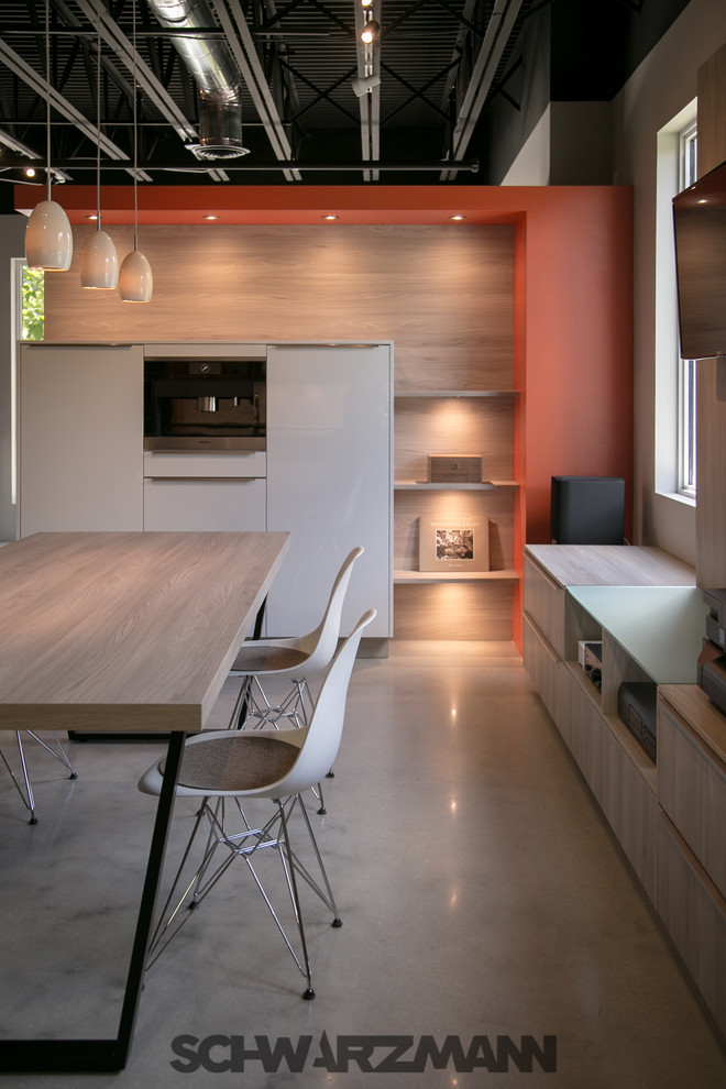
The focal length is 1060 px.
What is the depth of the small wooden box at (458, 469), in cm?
641.8
